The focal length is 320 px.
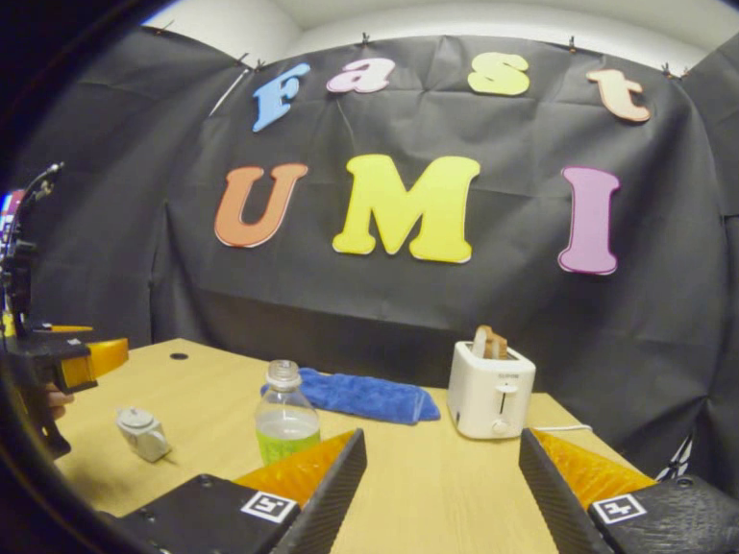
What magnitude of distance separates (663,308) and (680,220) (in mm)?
260

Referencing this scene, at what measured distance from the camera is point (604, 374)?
1.692 feet

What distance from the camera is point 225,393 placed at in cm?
55.5

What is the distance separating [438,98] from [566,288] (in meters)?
0.738

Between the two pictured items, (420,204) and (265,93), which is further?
(265,93)

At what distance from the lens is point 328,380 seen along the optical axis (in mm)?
646

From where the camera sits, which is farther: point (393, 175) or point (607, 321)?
point (393, 175)

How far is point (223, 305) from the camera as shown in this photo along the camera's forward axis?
0.886 m

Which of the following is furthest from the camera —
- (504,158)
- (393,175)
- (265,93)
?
(265,93)

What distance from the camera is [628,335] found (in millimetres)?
497

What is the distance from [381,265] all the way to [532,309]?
37.4 centimetres

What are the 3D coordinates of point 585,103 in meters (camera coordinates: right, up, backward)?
(0.572, 0.611, -0.593)

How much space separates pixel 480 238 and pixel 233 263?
28.30 inches

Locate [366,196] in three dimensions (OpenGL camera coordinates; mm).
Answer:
(-15, 238, -783)

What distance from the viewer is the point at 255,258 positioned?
2.841 ft

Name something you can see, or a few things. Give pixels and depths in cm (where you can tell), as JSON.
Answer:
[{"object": "white toaster", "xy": [489, 387], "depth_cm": 41.8}, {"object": "teapot", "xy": [143, 433]}, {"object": "table", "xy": [426, 512], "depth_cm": 24.4}, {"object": "folded blue cloth", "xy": [370, 396], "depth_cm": 57.7}, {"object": "bottle", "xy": [285, 414], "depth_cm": 22.8}]

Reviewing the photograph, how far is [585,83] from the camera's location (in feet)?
1.952

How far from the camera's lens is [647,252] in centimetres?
48.8
